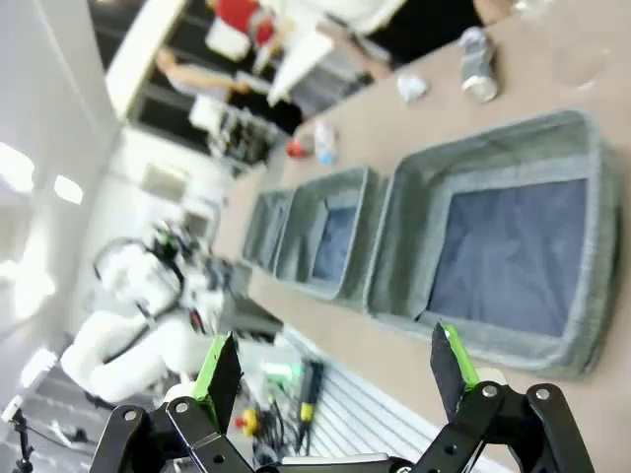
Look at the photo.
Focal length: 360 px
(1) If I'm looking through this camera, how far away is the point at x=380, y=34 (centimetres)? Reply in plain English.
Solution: It's roughly 74 cm from the lens.
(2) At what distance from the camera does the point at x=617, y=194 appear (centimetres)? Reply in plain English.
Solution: Estimated at 25 cm.
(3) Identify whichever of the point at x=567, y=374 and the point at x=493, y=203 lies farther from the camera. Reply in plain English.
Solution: The point at x=493, y=203, it's more distant.
